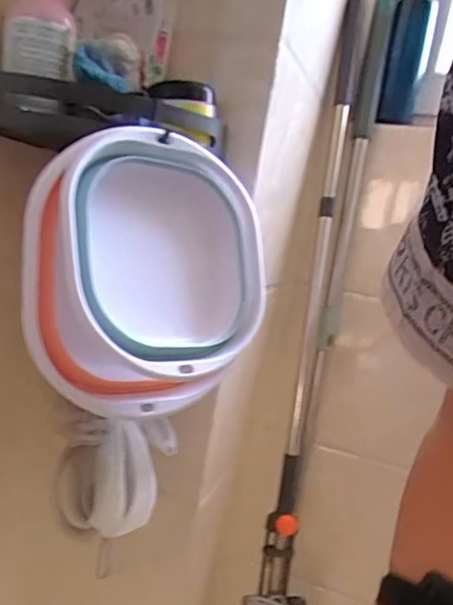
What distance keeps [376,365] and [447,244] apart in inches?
30.01

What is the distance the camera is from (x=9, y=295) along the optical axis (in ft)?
2.115

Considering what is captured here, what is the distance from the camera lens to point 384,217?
38.58 inches

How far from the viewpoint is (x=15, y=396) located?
2.307ft

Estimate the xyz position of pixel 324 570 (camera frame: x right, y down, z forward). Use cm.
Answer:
(20.7, 56.3, 111.5)

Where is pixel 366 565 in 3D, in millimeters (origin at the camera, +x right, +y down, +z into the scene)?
(294, 555, 1125)

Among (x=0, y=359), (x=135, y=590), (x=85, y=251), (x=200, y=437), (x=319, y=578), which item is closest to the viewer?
(x=85, y=251)

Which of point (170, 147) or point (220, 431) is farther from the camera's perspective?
point (220, 431)

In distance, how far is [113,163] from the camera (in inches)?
20.54

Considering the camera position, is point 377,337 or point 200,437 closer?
point 200,437

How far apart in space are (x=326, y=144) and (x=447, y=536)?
0.740 metres

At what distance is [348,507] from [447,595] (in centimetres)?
93.3

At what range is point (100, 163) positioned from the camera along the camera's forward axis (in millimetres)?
512

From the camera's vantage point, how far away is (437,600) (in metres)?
0.290

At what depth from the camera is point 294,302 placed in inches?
39.40

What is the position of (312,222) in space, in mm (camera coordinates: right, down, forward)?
(144, -133, 970)

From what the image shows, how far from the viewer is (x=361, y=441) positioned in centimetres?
103.5

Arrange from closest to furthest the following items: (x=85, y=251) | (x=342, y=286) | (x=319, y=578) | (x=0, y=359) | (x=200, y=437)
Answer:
(x=85, y=251), (x=0, y=359), (x=200, y=437), (x=342, y=286), (x=319, y=578)

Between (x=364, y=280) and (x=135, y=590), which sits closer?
(x=135, y=590)

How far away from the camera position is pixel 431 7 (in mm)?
949

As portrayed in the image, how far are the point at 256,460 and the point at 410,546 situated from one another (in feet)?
2.780

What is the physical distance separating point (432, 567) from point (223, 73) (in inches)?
24.90

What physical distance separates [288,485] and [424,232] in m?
0.711
